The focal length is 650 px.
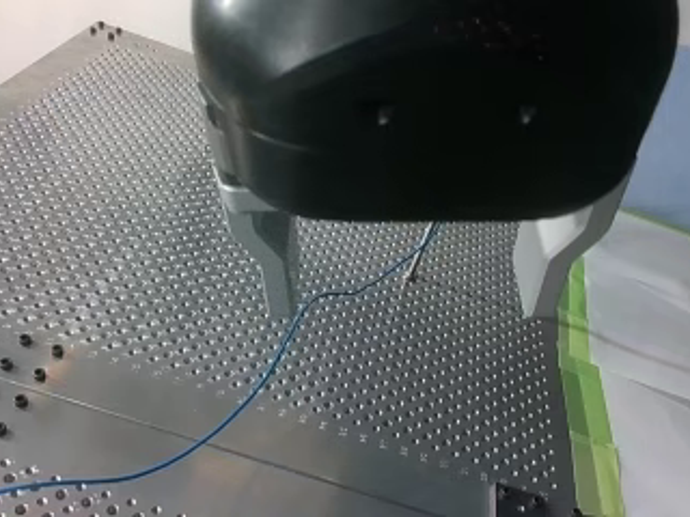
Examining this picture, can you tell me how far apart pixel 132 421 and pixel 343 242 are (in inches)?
14.40

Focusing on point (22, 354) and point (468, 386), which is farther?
point (468, 386)

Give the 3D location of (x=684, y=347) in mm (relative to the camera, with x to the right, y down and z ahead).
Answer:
(462, 122, 883)

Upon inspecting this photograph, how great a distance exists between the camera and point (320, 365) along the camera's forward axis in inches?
26.09

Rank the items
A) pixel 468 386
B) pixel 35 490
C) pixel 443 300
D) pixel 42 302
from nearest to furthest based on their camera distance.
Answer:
pixel 35 490 → pixel 42 302 → pixel 468 386 → pixel 443 300

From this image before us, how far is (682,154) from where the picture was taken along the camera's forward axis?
1293mm

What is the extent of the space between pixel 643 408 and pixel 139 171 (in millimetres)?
670

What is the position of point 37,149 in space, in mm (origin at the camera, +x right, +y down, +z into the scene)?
(-371, -131, 807)

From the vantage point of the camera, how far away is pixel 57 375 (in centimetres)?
57.2

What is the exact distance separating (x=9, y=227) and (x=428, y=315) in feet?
1.522

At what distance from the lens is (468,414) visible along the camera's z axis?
0.664 metres

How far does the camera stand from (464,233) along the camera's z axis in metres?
0.928

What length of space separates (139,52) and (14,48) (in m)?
0.808

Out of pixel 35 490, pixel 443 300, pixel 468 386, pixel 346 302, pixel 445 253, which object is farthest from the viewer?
pixel 445 253

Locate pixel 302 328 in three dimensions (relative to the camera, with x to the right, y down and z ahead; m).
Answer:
(-0.045, 0.075, 0.697)

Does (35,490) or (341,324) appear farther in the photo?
(341,324)

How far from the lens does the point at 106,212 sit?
0.755m

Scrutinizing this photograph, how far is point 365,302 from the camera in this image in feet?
2.481

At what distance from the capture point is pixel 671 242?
1097 millimetres

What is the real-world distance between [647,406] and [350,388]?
1.199 ft

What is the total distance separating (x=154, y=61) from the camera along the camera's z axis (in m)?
1.067

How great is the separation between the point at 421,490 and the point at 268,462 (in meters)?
0.140
